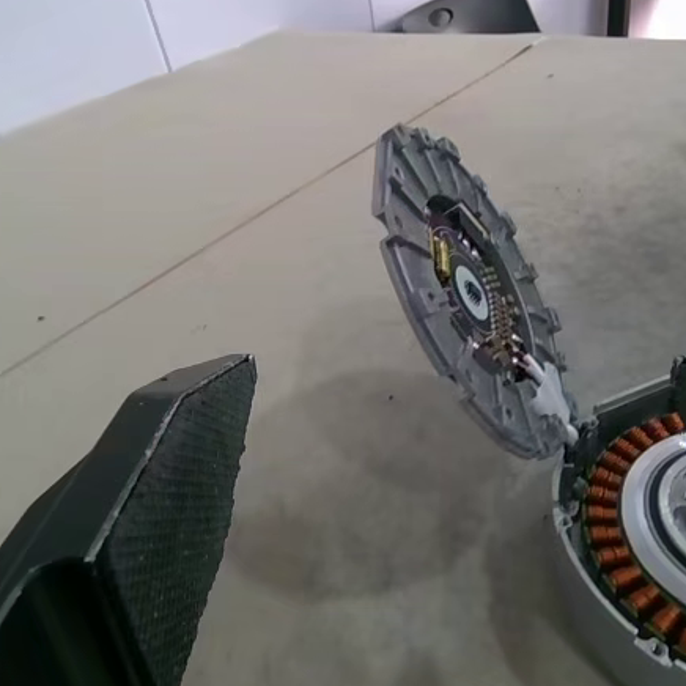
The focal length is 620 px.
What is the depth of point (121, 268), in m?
0.333
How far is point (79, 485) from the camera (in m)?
0.064
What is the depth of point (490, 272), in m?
0.173
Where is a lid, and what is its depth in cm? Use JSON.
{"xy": [461, 276], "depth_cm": 15.6}
